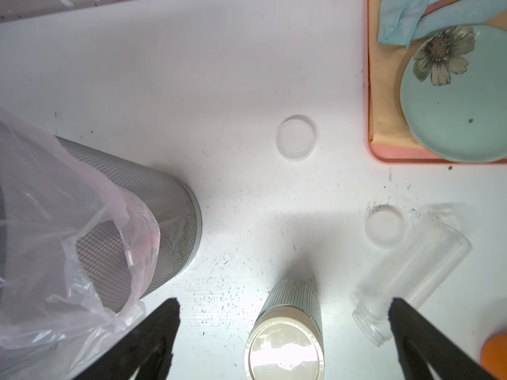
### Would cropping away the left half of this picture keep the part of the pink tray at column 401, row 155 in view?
yes

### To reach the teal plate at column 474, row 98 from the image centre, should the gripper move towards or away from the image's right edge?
towards

